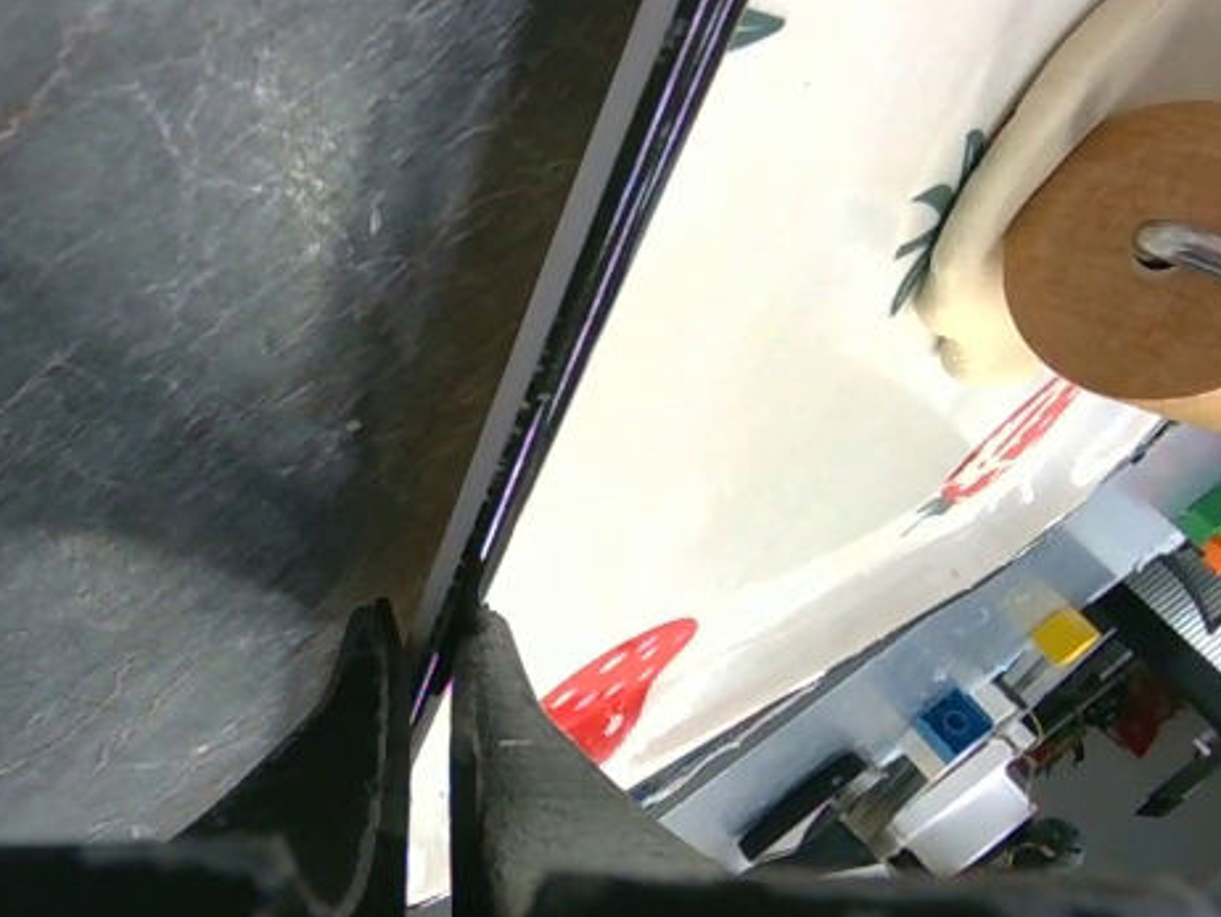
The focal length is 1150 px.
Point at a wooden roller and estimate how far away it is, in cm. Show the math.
Location: (1166, 339)
Edge pixels: (1186, 101), (1186, 421)
Apparent span = 421 - 101 = 320 px
Real span ~ 4.5 cm
Distance from the camera = focal length * real span / apparent span = 1150 * 4.5 / 320 = 16.2 cm
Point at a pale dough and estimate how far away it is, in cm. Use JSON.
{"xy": [1190, 35], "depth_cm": 15.4}
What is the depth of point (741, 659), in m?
0.288
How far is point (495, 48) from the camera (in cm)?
9.4
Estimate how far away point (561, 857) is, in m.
0.075
